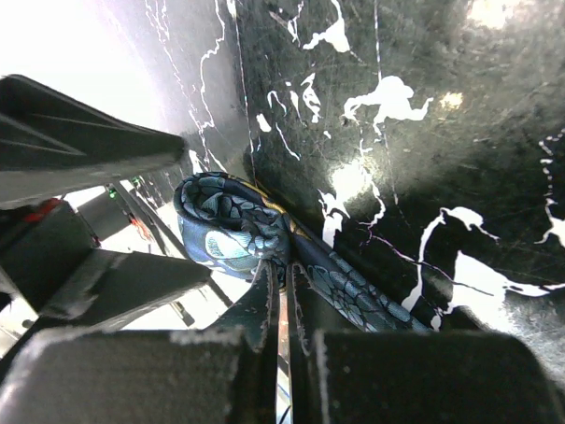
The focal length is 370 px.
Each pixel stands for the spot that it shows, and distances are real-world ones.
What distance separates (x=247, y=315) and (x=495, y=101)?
67mm

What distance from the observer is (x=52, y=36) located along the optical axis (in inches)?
13.08

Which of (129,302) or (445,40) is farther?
(129,302)

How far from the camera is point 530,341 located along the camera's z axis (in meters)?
0.083

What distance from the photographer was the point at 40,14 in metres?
0.317

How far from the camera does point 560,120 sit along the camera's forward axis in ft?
0.177

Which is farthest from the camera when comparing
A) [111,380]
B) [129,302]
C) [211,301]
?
[211,301]

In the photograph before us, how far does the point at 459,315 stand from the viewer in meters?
0.098

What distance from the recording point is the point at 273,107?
11.4cm

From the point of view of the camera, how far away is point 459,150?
7.1 centimetres

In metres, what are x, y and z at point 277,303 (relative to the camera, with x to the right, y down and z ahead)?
(-0.001, 0.024, 0.096)

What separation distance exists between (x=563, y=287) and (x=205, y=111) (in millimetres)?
135

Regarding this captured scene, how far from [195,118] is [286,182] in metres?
0.063

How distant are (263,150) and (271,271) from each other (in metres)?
0.044

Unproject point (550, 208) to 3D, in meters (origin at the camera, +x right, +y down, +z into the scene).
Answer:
(0.047, -0.001, 0.063)

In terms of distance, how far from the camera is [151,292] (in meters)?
0.195

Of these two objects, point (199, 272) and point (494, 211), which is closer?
point (494, 211)

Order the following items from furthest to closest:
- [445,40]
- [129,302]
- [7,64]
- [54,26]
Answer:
[7,64]
[54,26]
[129,302]
[445,40]

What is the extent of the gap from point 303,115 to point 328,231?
4.4 centimetres

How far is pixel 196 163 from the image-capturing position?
0.678 ft

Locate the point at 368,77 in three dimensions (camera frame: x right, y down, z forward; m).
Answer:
(0.018, -0.029, 0.079)

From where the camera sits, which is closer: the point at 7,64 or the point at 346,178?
the point at 346,178

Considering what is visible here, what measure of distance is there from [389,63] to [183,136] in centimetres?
14.7
